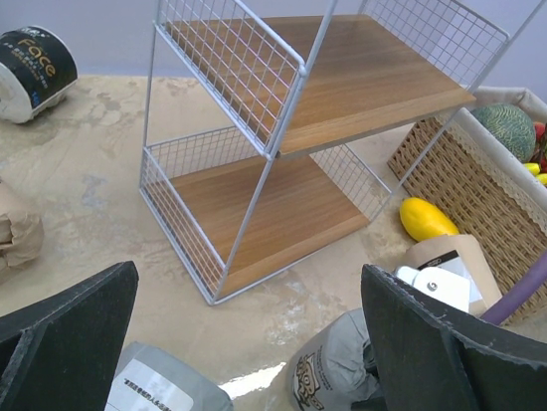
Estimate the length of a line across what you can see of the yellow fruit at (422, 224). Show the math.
Real span: about 6.0 cm
Opposite edges: (411, 236), (438, 209)
Span in the image = sqrt((438 - 411)^2 + (236 - 209)^2) = 38 px
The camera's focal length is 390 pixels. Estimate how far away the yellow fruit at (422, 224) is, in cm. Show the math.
Depth = focal length * real span / span in the image = 390 * 6.0 / 38 = 61.6 cm
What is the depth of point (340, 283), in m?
0.535
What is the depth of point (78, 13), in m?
0.592
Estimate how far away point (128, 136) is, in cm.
59.0
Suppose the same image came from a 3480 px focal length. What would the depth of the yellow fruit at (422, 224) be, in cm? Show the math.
Depth = focal length * real span / span in the image = 3480 * 6.0 / 38 = 549.5 cm
